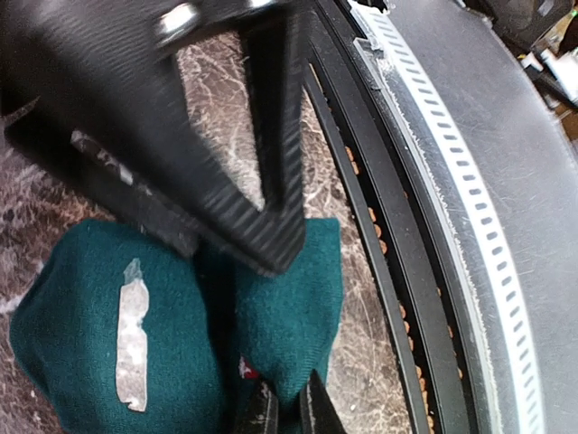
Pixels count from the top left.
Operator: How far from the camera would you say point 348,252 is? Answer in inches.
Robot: approx. 5.4 in
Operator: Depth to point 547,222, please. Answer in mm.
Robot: approx. 221 mm
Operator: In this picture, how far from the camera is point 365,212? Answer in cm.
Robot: approx. 15.0 cm
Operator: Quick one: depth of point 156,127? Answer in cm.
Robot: approx. 4.3 cm
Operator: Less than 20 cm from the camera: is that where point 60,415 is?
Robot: yes
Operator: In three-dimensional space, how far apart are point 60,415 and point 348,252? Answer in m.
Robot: approx. 0.134 m
